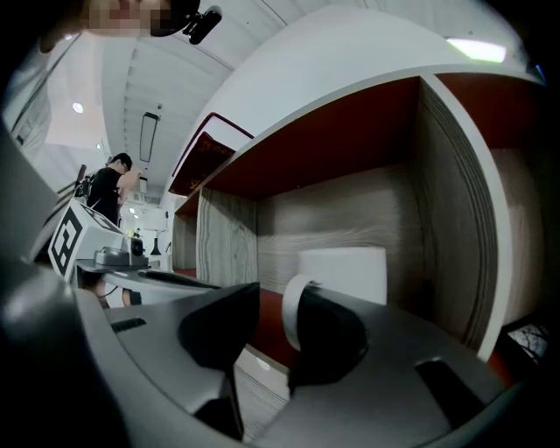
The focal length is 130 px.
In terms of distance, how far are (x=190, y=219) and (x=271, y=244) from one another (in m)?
0.361

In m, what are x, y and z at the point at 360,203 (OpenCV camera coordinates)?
(0.119, -0.026, 0.172)

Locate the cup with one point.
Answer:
(345, 270)

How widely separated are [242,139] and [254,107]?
38.1 cm

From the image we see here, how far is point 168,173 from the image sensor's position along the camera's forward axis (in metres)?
2.618

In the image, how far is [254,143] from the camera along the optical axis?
0.125 metres

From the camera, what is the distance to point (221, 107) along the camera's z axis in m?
0.672

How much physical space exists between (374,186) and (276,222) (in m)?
0.185

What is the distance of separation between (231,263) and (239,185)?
147 millimetres

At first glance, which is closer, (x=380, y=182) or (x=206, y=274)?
(x=380, y=182)

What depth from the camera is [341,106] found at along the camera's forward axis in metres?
0.076

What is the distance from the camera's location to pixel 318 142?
121 mm

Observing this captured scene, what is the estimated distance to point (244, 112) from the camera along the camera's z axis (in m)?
0.429

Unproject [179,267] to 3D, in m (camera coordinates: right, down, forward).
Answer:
(-0.351, 0.162, 0.392)

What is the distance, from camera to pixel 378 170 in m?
0.158

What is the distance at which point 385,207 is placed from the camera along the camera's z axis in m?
0.150

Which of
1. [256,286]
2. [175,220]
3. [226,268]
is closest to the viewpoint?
[256,286]

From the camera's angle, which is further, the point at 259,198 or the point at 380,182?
the point at 259,198
